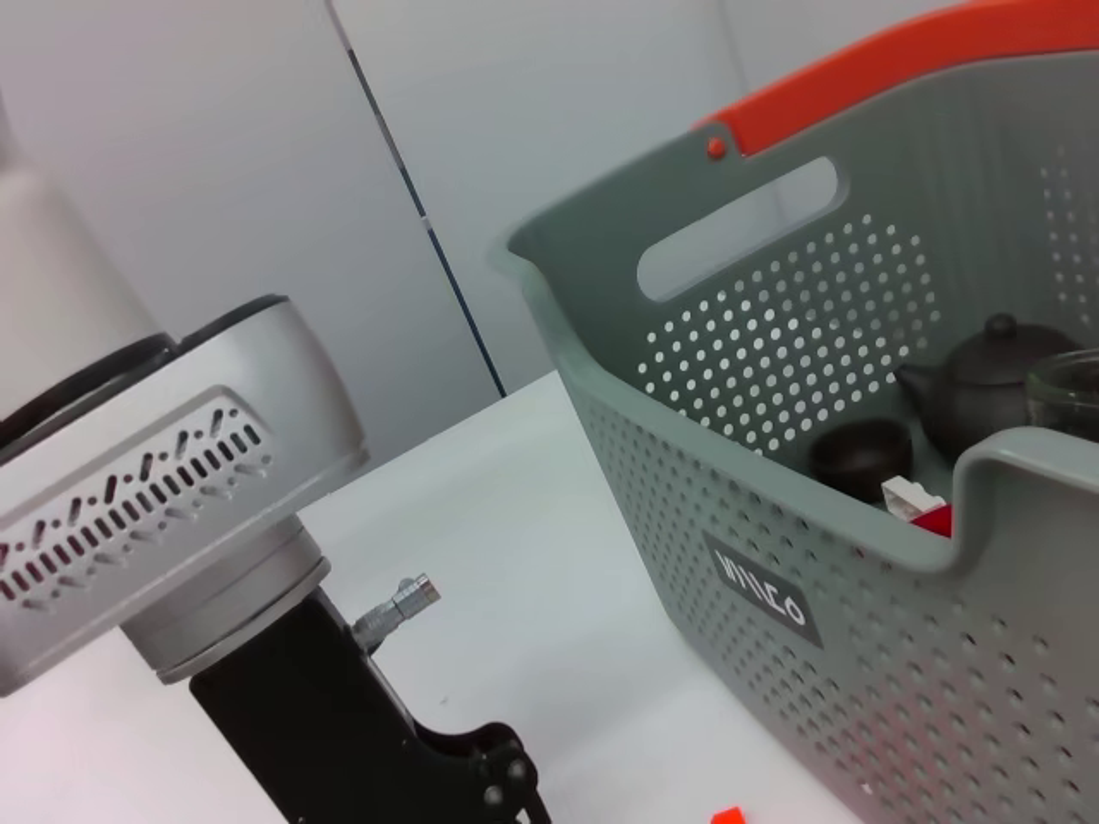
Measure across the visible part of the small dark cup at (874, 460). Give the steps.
Physical size ≈ 4.8 cm
Edge pixels: (809, 460), (912, 460)
Size in the image = 912 - 809 = 103 px
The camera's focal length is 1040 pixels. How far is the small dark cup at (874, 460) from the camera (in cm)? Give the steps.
Depth = focal length · physical size / size in the image = 1040 · 4.8 / 103 = 48.5 cm
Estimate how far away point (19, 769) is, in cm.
58.9
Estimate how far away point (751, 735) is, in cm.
40.5
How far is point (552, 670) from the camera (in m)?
0.486
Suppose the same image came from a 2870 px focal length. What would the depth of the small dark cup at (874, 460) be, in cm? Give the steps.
Depth = focal length · physical size / size in the image = 2870 · 4.8 / 103 = 133.7 cm
